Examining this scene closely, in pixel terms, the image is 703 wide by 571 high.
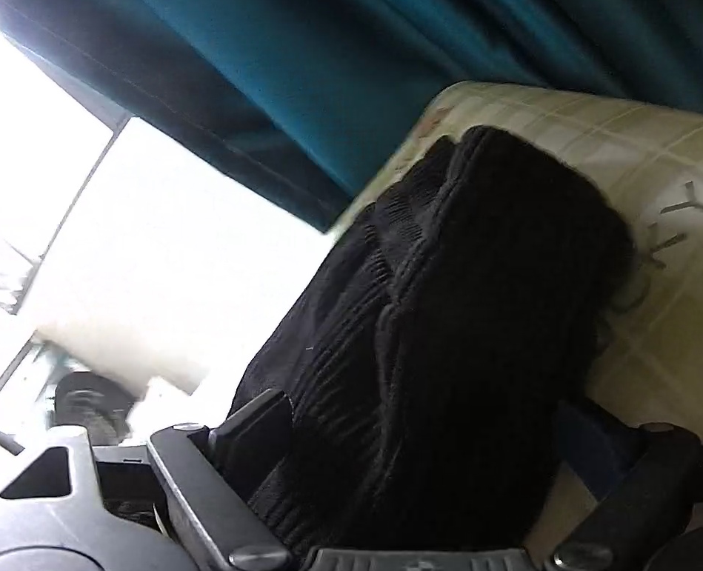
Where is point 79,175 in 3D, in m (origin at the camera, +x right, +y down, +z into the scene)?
(-1.087, -0.421, 1.982)

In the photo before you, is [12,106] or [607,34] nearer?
[607,34]

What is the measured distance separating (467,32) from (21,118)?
81.25 inches

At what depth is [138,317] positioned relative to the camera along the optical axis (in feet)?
7.35

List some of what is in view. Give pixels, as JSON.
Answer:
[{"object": "pants", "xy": [462, 293]}]

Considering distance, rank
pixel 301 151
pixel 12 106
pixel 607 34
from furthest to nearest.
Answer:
pixel 12 106, pixel 301 151, pixel 607 34

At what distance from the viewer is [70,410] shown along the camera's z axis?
2040 millimetres

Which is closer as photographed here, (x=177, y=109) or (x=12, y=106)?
(x=177, y=109)

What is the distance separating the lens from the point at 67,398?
208.1 cm

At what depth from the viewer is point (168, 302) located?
2234mm

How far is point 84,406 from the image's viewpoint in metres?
2.12

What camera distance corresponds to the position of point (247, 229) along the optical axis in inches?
84.63

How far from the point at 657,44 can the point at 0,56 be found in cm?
223.5

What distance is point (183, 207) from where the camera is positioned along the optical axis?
81.89 inches

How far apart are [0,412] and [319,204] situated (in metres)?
1.86

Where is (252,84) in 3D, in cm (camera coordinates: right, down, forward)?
(-9.7, -18.5, 49.1)

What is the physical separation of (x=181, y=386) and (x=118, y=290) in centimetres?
52.1

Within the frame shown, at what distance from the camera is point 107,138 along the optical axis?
1939 mm
